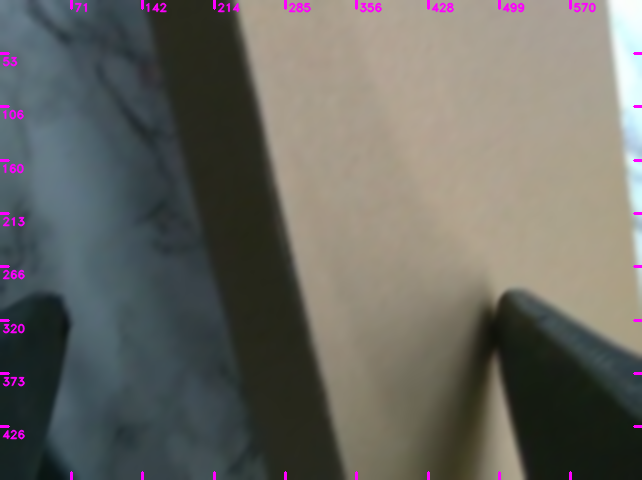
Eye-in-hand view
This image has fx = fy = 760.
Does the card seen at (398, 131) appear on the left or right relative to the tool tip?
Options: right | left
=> right
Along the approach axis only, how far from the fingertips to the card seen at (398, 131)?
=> 0.016m.
